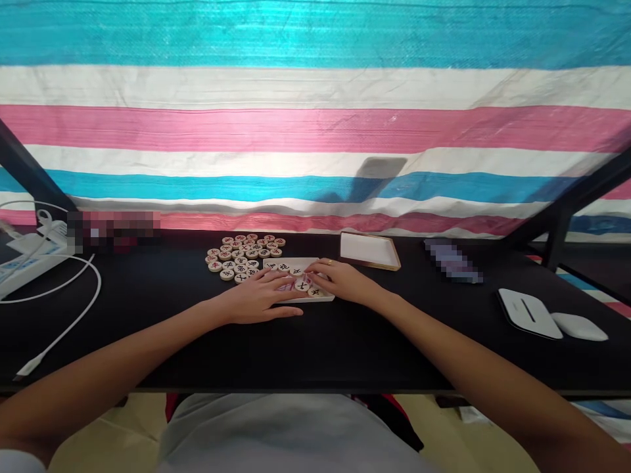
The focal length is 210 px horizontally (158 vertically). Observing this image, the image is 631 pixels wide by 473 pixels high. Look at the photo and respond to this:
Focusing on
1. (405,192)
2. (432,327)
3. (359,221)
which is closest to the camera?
(432,327)

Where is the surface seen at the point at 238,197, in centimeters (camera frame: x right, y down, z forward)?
(-15.8, -10.9, 41.2)

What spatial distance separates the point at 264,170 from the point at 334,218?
0.755ft

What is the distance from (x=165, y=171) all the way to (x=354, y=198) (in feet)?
1.194

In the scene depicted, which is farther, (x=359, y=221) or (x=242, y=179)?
(x=359, y=221)

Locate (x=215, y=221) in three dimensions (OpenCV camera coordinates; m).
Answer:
(-0.246, -0.051, 0.478)

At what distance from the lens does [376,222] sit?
557mm

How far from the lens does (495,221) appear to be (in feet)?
2.035

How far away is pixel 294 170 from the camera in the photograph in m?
0.366

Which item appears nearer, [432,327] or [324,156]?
[432,327]

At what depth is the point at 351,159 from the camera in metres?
0.365

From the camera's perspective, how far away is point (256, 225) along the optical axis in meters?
0.517

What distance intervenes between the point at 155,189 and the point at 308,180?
31.3 cm

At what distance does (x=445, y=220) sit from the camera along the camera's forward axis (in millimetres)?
589

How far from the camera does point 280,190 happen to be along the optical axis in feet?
1.354

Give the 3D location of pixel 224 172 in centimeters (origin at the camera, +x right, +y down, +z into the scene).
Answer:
(-16.0, -15.1, 34.7)

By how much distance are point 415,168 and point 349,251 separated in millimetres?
244

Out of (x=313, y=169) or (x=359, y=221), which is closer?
(x=313, y=169)

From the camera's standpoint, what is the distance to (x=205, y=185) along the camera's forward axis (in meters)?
0.377

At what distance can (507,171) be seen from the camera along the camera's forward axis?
47.8 cm

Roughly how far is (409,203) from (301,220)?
0.235 metres

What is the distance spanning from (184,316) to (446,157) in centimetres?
55.2

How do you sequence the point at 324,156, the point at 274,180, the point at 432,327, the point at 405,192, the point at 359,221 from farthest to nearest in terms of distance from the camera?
the point at 359,221
the point at 405,192
the point at 274,180
the point at 324,156
the point at 432,327
